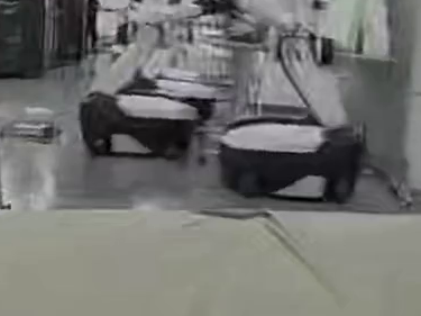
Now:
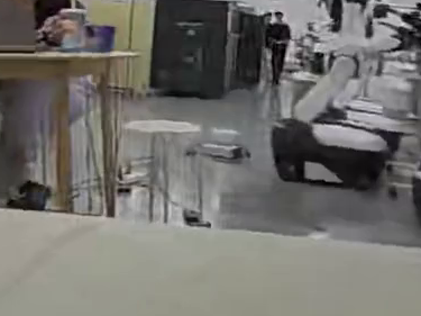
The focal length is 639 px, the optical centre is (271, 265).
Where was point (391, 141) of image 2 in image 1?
[202, 108]
